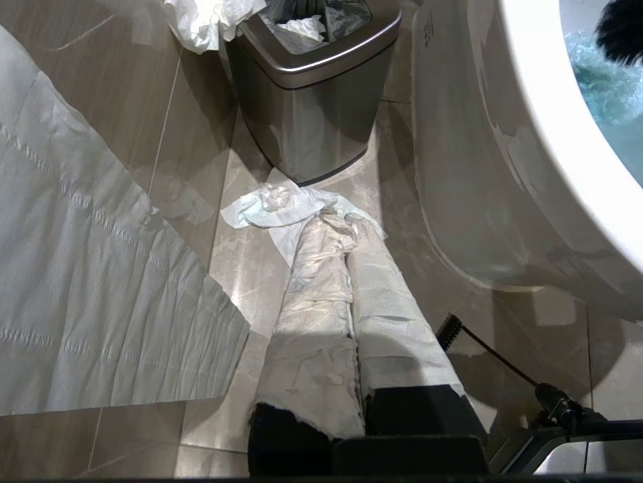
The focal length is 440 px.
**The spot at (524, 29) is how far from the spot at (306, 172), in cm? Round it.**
43 centimeters

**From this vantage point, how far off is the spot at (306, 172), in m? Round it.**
0.74 meters

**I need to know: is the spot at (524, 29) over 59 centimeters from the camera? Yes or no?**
No

